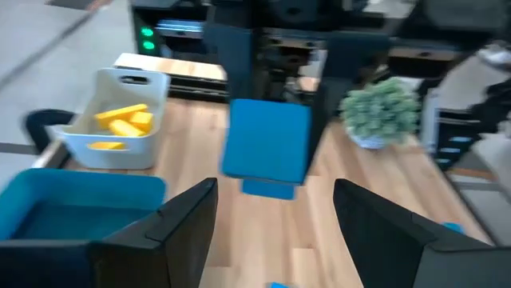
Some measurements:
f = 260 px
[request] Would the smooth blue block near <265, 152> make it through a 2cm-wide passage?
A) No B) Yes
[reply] A)
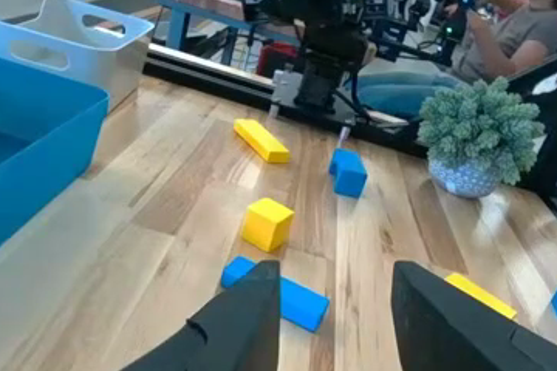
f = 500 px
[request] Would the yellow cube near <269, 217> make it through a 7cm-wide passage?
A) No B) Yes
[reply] B)
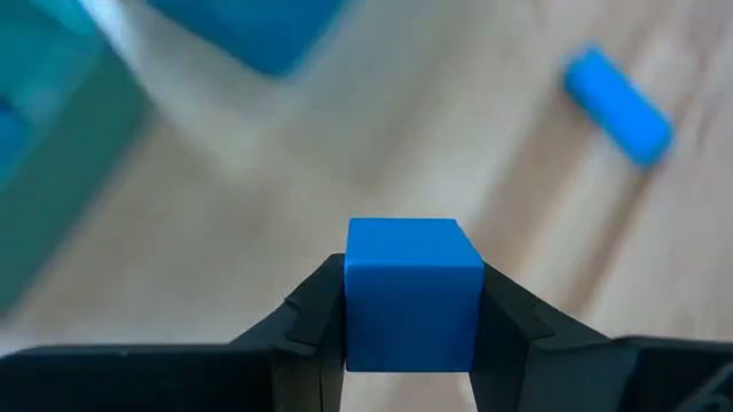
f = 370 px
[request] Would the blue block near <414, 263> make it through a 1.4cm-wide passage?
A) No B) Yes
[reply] A)
